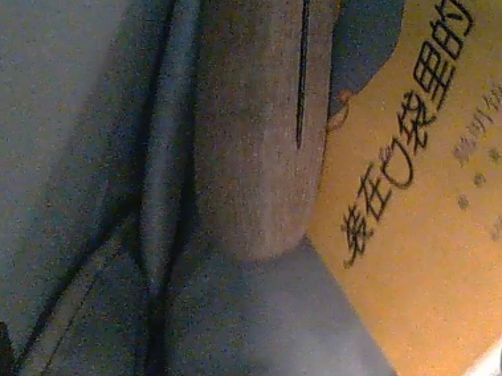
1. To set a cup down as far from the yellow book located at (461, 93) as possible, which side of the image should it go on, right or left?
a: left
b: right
a
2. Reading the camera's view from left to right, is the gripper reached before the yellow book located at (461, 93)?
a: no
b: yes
b
